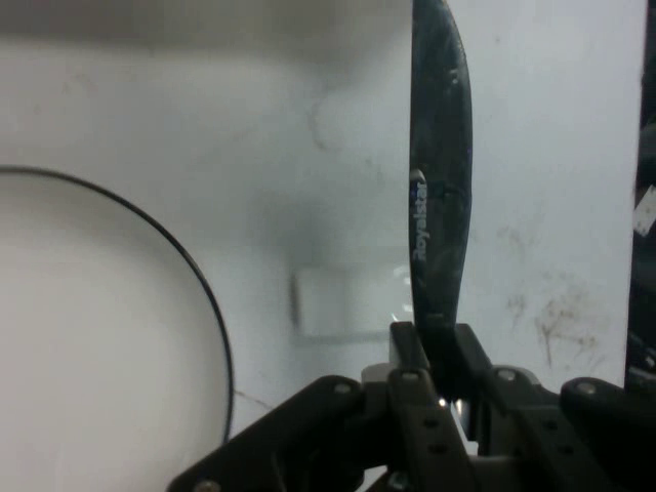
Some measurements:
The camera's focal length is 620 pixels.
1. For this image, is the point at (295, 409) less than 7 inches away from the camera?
yes
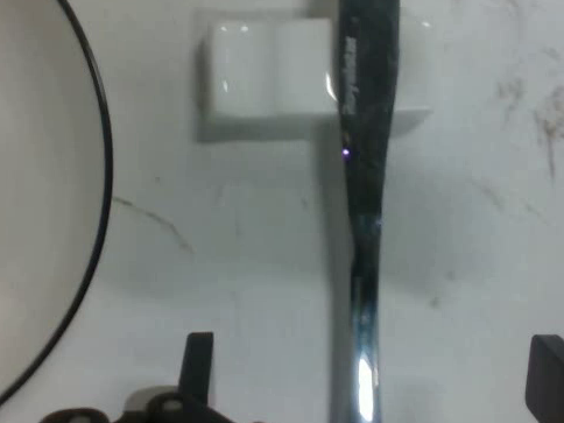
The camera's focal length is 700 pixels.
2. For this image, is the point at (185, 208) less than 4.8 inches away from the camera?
no
